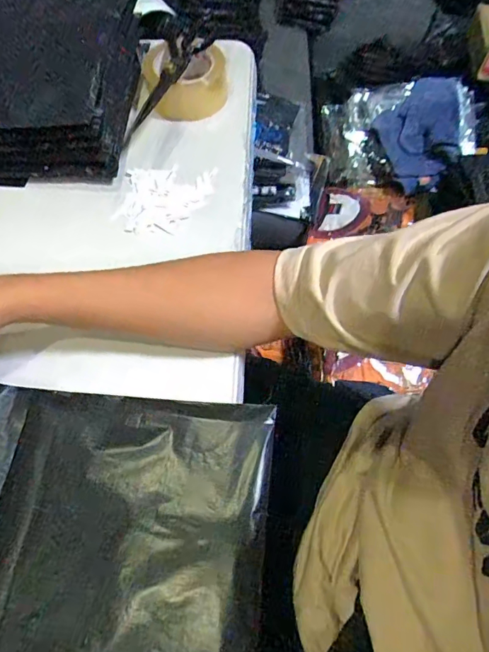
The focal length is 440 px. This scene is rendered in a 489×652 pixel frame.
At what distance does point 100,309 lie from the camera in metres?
0.39

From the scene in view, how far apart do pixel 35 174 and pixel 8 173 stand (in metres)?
0.04

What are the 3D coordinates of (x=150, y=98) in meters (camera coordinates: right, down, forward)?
(-0.127, -0.307, 0.591)

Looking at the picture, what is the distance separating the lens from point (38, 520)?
377 millimetres

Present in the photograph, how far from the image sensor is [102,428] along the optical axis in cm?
40.7

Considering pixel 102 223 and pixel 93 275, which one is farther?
pixel 102 223

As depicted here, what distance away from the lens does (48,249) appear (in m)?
0.52

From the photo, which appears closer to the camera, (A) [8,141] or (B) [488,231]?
(B) [488,231]

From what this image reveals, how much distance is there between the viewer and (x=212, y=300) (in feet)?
1.29

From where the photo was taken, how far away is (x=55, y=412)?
16.41 inches

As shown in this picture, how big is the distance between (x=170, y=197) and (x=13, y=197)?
7.80 inches

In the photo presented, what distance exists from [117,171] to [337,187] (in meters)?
0.60

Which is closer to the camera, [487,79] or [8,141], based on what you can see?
[8,141]

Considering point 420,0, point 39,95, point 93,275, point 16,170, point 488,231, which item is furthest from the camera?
point 420,0

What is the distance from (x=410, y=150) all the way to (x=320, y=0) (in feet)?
2.09

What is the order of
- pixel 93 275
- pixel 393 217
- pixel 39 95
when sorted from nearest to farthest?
pixel 93 275
pixel 39 95
pixel 393 217

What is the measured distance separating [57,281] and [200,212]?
0.21m

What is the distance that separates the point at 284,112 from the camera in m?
0.90

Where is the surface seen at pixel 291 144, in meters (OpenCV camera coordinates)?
(0.098, -0.380, 0.919)

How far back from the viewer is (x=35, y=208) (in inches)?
21.36

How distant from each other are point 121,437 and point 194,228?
9.93 inches

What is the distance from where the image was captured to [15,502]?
385mm

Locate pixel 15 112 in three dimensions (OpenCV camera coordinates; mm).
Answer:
(-260, -242, 499)
